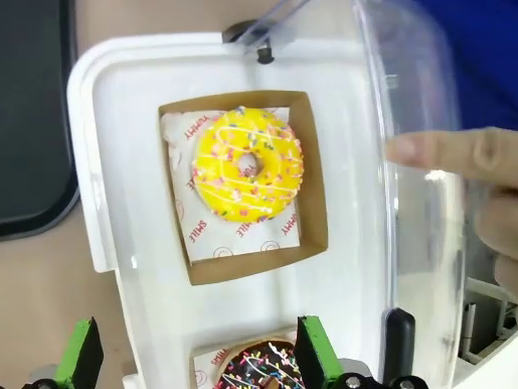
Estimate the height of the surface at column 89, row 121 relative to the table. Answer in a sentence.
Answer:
The surface at column 89, row 121 is 0.022 metres above the table.
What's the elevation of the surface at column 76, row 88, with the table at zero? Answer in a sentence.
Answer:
Relative to the table, the height of the surface at column 76, row 88 is 0.025 metres.
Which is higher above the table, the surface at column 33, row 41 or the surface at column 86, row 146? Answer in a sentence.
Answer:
The one that's higher is the surface at column 86, row 146.
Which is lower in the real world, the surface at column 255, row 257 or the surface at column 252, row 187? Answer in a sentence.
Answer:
Of the surface at column 255, row 257 and the surface at column 252, row 187, the surface at column 255, row 257 is lower.
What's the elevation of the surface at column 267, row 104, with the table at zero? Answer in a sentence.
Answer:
Relative to the table, the height of the surface at column 267, row 104 is 0.024 metres.
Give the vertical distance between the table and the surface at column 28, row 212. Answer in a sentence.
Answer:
Measured up from the table, the surface at column 28, row 212 is at 0.000 metres.
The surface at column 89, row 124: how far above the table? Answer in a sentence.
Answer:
Relative to the table, the height of the surface at column 89, row 124 is 0.022 metres.
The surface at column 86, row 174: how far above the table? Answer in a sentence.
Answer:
Relative to the table, the height of the surface at column 86, row 174 is 0.025 metres.
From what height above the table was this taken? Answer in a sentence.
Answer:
The camera is 0.307 metres above the table.
